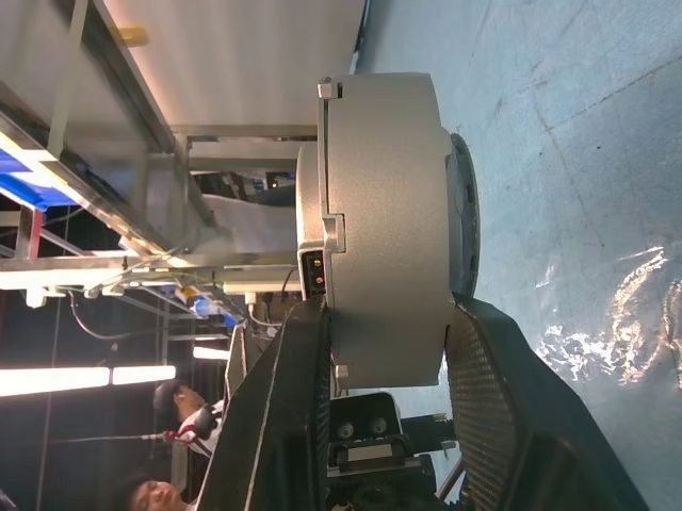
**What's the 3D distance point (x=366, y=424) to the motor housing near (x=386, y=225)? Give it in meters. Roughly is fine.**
Estimated: 0.16 m.

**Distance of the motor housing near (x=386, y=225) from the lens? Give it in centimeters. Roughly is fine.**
I'd say 9 cm.

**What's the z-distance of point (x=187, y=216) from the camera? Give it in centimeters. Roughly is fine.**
Around 94 cm.

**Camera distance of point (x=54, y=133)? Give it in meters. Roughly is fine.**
The depth is 0.48 m.

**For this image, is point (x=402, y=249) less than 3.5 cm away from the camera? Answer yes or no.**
No.

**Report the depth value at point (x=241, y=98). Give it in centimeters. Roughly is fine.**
I'd say 86 cm.

